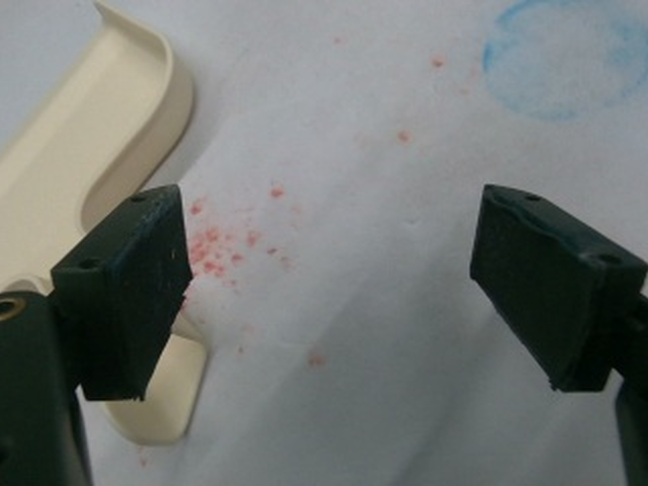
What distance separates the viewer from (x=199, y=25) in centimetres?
19.9

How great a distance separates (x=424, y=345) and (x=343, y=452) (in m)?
0.035

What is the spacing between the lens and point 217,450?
0.411 feet

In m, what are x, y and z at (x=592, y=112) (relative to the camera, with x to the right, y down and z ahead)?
(0.075, -0.037, 0.125)

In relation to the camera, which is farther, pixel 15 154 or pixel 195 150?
pixel 15 154

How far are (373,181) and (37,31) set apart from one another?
0.241 m

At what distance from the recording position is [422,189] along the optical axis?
0.134 m

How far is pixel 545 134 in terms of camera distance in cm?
12.7

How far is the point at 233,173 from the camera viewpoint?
0.527ft

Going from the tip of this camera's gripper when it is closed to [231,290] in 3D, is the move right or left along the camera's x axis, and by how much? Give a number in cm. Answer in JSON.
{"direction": "left", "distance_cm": 3.1}

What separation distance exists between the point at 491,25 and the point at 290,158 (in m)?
0.079

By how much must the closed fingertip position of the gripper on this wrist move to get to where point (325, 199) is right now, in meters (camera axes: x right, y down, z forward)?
(-0.001, -0.010, 0.036)

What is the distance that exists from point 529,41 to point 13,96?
0.255m

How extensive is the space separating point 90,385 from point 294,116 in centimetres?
11.5

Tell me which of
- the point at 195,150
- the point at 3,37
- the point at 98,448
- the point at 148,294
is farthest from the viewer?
the point at 3,37

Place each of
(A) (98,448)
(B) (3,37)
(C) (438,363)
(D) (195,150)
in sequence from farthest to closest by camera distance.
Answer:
(B) (3,37) > (D) (195,150) > (A) (98,448) > (C) (438,363)

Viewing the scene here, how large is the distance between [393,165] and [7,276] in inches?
6.58

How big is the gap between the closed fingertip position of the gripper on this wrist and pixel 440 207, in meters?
0.040

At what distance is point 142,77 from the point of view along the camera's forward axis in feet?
0.643

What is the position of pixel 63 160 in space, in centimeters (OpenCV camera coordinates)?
(-11.9, -3.8, 19.6)

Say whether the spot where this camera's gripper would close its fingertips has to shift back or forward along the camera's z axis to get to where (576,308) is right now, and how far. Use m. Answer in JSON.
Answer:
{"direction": "back", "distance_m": 0.033}

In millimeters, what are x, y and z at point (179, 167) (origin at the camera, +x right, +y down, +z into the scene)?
(-57, -30, 171)

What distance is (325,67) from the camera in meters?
0.164

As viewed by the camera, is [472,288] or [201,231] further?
[201,231]

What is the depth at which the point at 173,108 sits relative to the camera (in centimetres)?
16.5

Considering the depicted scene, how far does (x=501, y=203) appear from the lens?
0.307ft

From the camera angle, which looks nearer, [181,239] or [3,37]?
[181,239]
